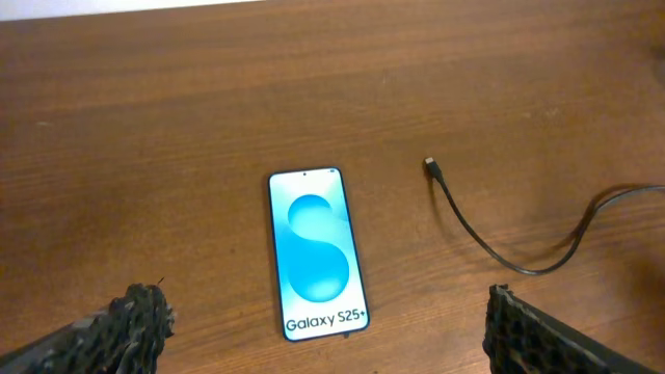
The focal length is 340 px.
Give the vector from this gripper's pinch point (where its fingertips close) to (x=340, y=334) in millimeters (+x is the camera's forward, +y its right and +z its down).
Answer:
(193, 7, 92)

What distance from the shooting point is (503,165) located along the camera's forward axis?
385 mm

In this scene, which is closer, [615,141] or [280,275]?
[280,275]

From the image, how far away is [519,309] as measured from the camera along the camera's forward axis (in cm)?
8.2

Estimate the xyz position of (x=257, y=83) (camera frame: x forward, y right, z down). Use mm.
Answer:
(403, -91, -124)

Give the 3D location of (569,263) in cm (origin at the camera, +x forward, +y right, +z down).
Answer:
(34.2, 24.3, 7.8)

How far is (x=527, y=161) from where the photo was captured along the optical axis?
1.283 ft

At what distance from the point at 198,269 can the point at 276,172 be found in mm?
120

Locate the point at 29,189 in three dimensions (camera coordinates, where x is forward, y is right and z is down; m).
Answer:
(0.322, -0.293, 0.002)

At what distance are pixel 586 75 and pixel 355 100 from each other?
1.095ft

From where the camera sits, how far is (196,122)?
0.372 meters

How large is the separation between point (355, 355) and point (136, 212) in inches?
9.58

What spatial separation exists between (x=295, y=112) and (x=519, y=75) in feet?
1.007

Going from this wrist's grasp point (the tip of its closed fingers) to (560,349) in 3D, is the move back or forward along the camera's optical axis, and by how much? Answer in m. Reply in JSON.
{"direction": "back", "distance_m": 0.027}

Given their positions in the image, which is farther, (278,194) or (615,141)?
(615,141)

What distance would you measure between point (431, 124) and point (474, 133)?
0.172 feet

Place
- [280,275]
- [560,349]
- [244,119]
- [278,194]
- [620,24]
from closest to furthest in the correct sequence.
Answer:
[560,349], [280,275], [278,194], [244,119], [620,24]

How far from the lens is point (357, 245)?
329 mm

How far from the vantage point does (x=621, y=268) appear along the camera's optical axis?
34.5 cm

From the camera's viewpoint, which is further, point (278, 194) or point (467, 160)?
point (467, 160)

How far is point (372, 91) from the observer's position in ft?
1.357

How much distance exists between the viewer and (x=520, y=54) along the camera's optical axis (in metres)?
0.468

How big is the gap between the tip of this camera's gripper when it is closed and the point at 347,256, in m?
0.223

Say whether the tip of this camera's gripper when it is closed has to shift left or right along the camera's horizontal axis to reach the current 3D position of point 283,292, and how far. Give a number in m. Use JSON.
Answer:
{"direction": "left", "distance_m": 0.043}

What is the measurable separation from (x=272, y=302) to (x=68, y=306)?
0.563 ft

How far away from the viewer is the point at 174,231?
318mm

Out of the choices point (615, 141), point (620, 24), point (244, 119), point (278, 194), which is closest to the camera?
point (278, 194)
